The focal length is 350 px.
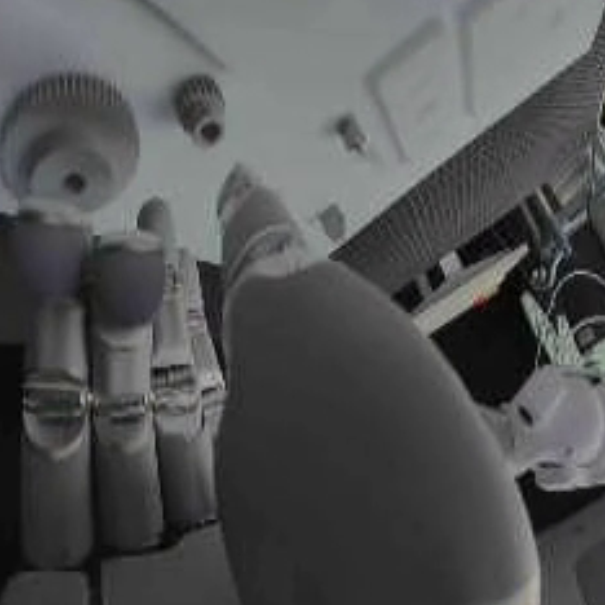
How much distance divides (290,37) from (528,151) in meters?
0.423

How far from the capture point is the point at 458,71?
7.93 inches

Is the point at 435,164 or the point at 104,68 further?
the point at 435,164

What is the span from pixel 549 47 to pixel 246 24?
25.4 centimetres

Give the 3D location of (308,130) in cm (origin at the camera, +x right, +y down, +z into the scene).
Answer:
(0.5, -8.2, 19.8)

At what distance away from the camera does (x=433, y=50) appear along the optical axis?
174 millimetres

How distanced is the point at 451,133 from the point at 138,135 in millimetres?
249

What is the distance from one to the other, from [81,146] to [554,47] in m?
0.333

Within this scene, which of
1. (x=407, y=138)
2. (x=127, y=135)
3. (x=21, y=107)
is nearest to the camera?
(x=21, y=107)

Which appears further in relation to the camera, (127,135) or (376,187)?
(376,187)

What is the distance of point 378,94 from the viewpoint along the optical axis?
7.55 inches

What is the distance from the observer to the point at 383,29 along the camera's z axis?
154mm

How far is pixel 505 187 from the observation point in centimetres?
49.4

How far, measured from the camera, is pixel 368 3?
0.136 metres

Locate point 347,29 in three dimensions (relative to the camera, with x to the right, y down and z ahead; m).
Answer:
(0.023, -0.102, 0.145)

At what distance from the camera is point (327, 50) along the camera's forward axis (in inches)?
5.98

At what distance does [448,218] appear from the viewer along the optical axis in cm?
48.7

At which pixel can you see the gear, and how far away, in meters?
(60, 140), 0.105 meters
